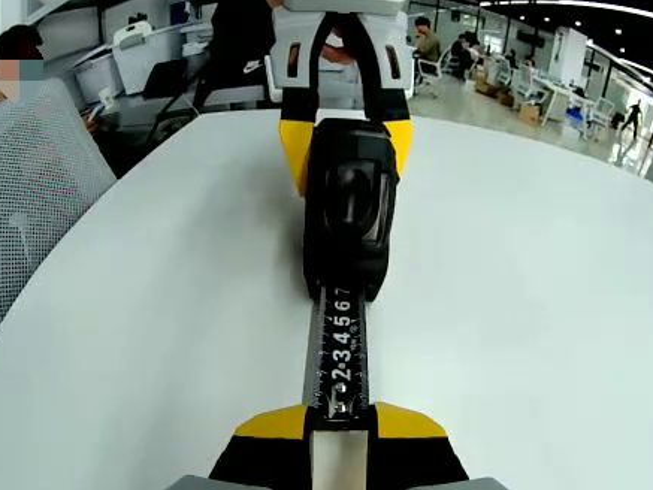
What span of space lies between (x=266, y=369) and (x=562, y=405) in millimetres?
158

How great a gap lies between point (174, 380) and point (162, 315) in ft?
0.14

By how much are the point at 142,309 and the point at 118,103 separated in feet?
4.53

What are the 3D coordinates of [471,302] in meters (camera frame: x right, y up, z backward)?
(0.088, -0.035, -0.176)

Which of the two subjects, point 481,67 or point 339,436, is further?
point 481,67

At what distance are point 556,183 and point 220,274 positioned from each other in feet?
1.36

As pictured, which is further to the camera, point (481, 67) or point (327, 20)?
point (481, 67)

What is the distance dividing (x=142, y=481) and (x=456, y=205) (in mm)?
295

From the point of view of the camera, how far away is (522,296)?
0.18 meters

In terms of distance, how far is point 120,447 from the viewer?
0.10 metres

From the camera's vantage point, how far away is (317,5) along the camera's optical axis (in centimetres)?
15.3

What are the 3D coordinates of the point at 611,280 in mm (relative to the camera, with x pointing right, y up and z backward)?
(250, -30, -193)

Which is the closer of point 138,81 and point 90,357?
point 90,357

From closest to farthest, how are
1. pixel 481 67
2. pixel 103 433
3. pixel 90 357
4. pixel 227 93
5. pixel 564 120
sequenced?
pixel 103 433 → pixel 90 357 → pixel 227 93 → pixel 564 120 → pixel 481 67

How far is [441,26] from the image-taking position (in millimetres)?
4388

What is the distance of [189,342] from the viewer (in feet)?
0.49

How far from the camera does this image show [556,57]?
3.78 meters

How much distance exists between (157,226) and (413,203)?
8.33 inches

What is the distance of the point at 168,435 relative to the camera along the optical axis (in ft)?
0.36

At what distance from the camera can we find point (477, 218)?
24.8 cm

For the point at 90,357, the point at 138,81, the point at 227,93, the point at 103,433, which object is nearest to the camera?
the point at 103,433

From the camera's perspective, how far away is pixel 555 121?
3.51m

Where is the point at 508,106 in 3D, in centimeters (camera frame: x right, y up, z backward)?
(265.9, 206.7, -378.7)
